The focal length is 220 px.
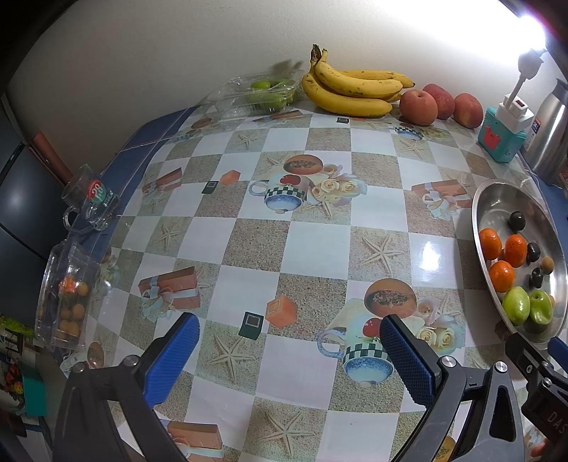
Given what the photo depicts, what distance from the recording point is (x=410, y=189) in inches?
9.27

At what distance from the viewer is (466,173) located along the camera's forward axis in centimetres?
23.2

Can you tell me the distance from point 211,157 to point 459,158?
41.0cm

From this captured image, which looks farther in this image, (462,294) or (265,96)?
(265,96)

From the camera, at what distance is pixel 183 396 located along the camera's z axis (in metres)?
0.170

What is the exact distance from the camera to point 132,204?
318 mm

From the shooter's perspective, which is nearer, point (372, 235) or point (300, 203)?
point (372, 235)

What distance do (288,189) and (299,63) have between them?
35.7 centimetres

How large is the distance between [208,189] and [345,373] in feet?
0.926

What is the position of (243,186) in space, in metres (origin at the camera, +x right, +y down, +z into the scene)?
(-0.059, -0.085, 0.279)

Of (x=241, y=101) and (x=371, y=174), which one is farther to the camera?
(x=241, y=101)

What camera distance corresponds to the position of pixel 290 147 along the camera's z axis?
0.985 ft

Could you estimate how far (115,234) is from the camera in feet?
0.961

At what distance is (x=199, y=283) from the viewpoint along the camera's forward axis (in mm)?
225

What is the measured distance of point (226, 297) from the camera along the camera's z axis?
0.214 meters

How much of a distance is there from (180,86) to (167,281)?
1.802 feet

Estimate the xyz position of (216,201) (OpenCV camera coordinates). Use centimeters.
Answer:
(-9.6, -6.6, 27.7)
